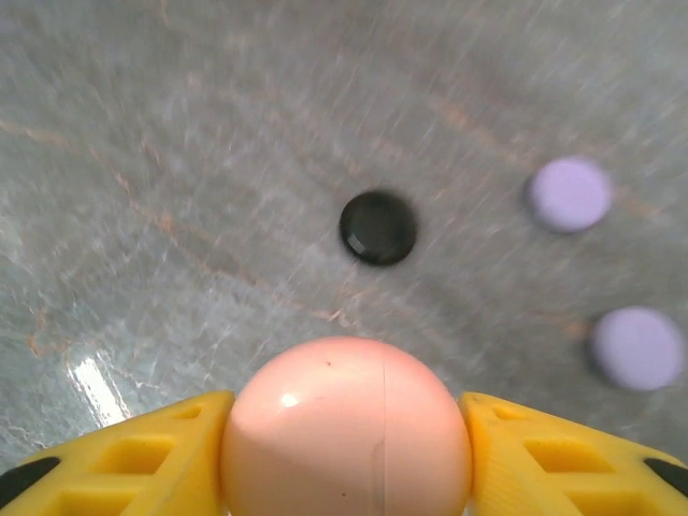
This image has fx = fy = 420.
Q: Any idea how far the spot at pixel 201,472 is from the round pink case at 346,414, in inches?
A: Roughly 1.0 inches in a straight line.
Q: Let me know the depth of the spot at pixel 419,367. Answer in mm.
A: Maybe 84 millimetres.
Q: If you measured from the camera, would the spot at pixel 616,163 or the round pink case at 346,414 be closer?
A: The round pink case at 346,414 is closer to the camera.
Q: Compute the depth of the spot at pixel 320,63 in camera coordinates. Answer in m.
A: About 0.302 metres.
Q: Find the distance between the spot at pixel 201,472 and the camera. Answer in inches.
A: 2.7 inches from the camera.
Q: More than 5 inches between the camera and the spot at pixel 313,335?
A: yes
